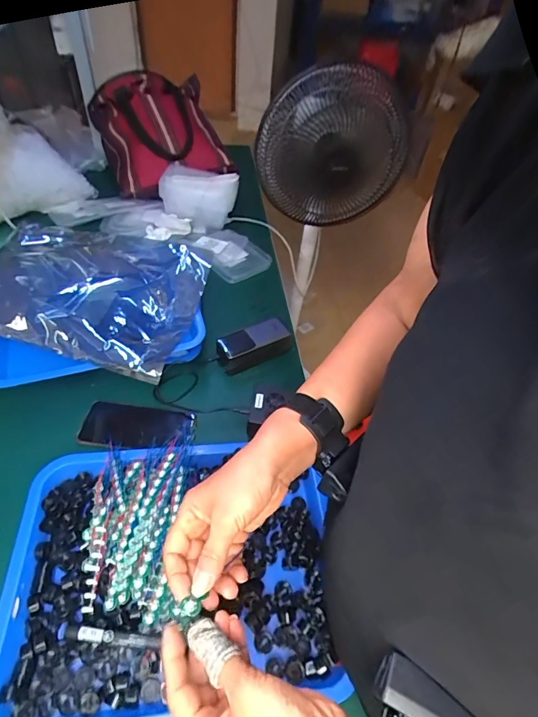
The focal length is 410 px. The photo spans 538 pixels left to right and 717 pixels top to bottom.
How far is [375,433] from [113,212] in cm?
77.9

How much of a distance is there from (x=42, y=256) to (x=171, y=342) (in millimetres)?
264

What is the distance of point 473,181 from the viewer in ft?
0.86

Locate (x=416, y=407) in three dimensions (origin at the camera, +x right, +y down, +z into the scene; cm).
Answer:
(10.0, 3.3, 27.7)

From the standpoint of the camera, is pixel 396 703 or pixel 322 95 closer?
pixel 396 703

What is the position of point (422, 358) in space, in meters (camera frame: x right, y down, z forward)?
(0.106, 0.000, 0.282)

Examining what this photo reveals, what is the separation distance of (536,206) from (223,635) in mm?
345

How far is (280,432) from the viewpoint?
0.37 metres

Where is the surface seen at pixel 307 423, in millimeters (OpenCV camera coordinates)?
(35, 59, 372)

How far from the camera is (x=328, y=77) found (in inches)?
28.74

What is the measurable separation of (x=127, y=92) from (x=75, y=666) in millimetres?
981

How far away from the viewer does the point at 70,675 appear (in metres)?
0.42

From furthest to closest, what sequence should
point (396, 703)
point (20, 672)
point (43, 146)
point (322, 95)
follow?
point (43, 146) > point (322, 95) > point (20, 672) > point (396, 703)

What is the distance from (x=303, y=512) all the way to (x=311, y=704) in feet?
0.98

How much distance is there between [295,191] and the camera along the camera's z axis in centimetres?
80.4

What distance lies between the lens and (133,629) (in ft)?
1.46

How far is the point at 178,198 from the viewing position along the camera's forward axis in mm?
871

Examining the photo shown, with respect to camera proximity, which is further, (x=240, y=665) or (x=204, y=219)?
(x=204, y=219)

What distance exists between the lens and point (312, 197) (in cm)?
81.5

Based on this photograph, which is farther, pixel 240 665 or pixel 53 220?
pixel 53 220

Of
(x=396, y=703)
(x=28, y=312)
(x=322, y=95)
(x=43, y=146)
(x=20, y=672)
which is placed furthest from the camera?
(x=43, y=146)

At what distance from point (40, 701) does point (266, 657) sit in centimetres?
23.0

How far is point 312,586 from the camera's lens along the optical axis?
50.0 cm
